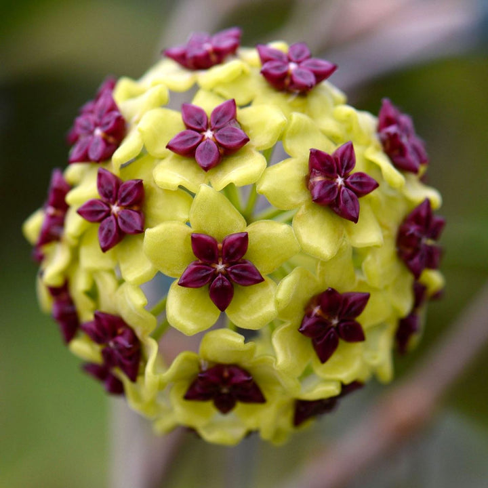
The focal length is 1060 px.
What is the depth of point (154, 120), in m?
0.113
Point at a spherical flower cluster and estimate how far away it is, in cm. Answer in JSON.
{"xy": [237, 238], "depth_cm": 10.7}
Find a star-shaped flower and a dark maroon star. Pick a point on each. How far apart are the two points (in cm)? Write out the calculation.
Star-shaped flower: pixel (219, 263), depth ≈ 10.8 cm
Dark maroon star: pixel (97, 128), depth ≈ 11.8 cm
Difference in the image plane ≈ 2.0 cm
Depth difference = 11.8 - 10.8 = 1.0 cm
Total distance = √(difference in the image plane² + depth difference²) = √(2.0² + 1.0²) = 2.2 cm
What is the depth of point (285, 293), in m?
0.108
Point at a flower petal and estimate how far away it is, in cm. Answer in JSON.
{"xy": [318, 230], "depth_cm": 10.9}
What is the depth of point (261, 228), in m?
0.108
